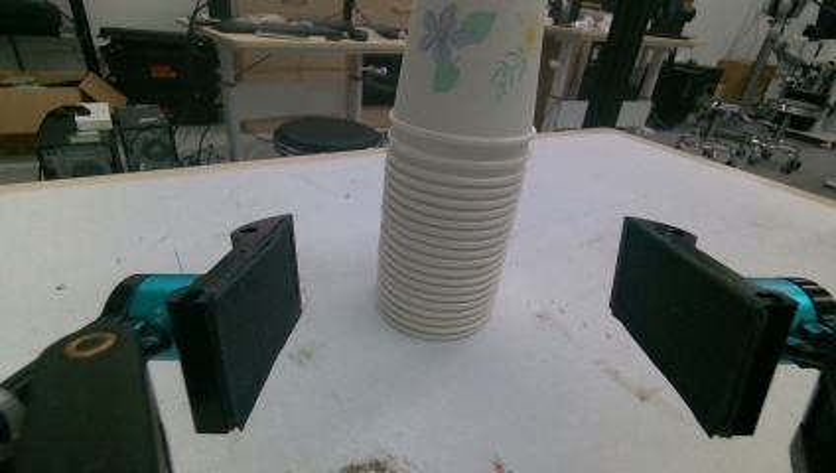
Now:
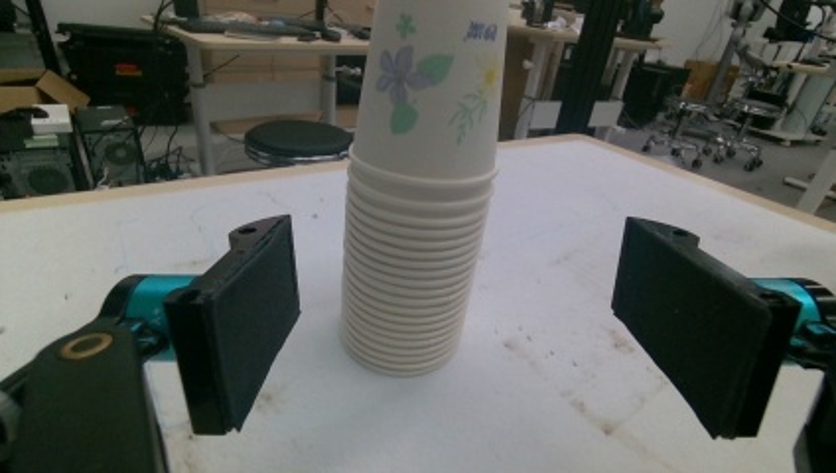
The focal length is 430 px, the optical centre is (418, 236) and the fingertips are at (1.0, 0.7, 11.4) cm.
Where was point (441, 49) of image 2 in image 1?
[484, 7]
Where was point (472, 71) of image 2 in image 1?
[514, 29]
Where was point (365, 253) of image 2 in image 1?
[404, 214]
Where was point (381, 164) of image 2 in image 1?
[422, 123]
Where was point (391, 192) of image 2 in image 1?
[432, 151]
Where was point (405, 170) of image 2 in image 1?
[446, 128]
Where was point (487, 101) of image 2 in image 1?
[528, 60]
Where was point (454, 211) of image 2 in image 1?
[493, 171]
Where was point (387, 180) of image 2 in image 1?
[428, 138]
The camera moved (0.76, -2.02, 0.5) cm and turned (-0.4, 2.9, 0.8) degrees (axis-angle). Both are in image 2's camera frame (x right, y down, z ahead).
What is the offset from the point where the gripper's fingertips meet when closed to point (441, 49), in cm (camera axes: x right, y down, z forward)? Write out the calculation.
Match in image 1: (484, 7)
Lens distortion: small
With the camera's turn undone = (484, 7) rotated by (0.4, -2.9, -0.8) degrees = (459, 4)
Shift in y = 4 − 49 = -45 px
Pixels from centre = 4 − 236 = -232 px
Depth = (focal length × move down − pixels from centre × move ahead) / shift = (430 × (-2.02) − (-232) × 0.5) / (-45) = (-868.6 − (-116)) / (-45) = -752.6 / (-45) = 16.7 cm
Right of the camera = (x − centre x) × depth / focal length = (441 − 418) × 16.7 / 430 = 0.9 cm
Down from the camera = (y − centre y) × depth / focal length = (49 − 236) × 16.7 / 430 = -7.3 cm
Offset = (right, down, depth) − fingertips = (0.9, -7.3, 16.7) − (1.0, 0.7, 11.4) = (-0.1, -8.0, 5.3) cm
Between the fingers? no
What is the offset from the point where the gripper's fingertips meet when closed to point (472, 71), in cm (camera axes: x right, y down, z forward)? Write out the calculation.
Match in image 1: (514, 29)
Lens distortion: small
With the camera's turn undone = (514, 29) rotated by (0.4, -2.9, -0.8) degrees = (489, 26)
Shift in y = 26 − 71 = -45 px
Pixels from centre = 26 − 236 = -210 px
Depth = (focal length × move down − pixels from centre × move ahead) / shift = (430 × (-2.02) − (-210) × 0.5) / (-45) = (-868.6 − (-105)) / (-45) = -763.6 / (-45) = 17.0 cm
Right of the camera = (x − centre x) × depth / focal length = (472 − 418) × 17.0 / 430 = 2.1 cm
Down from the camera = (y − centre y) × depth / focal length = (71 − 236) × 17.0 / 430 = -6.5 cm
Offset = (right, down, depth) − fingertips = (2.1, -6.5, 17.0) − (1.0, 0.7, 11.4) = (1.1, -7.2, 5.6) cm
Between the fingers? no
